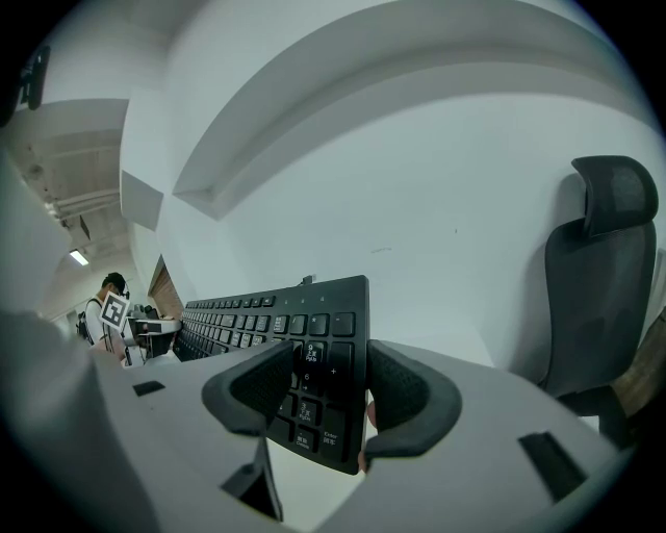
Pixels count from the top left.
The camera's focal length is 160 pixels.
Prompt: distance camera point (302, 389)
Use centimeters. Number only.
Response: 9.3

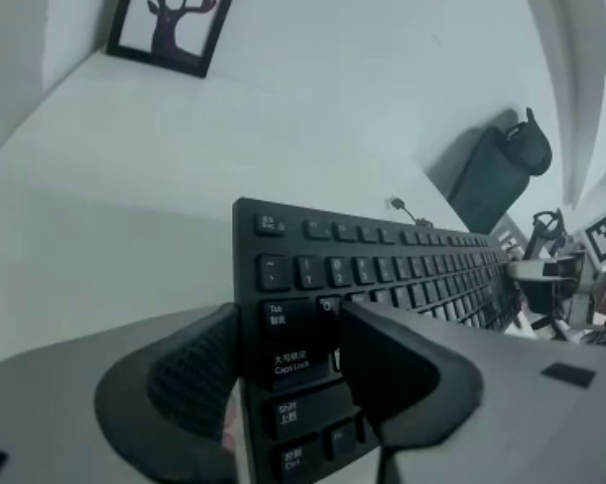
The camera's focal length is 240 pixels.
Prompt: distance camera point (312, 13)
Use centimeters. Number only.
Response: 28.7

